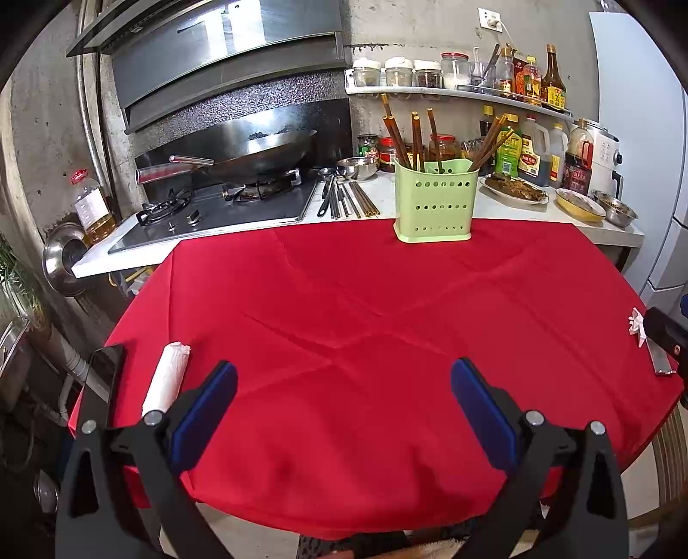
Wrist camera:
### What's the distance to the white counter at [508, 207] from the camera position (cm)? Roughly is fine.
Somewhere near 56 cm.

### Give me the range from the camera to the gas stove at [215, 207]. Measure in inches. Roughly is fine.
28 in, roughly.

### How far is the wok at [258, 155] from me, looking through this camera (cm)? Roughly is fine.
Estimated at 53 cm.

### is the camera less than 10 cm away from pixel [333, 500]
no

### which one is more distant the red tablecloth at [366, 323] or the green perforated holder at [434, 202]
The green perforated holder is the more distant one.

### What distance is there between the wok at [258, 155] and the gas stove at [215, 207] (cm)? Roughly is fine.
Looks like 26 cm.

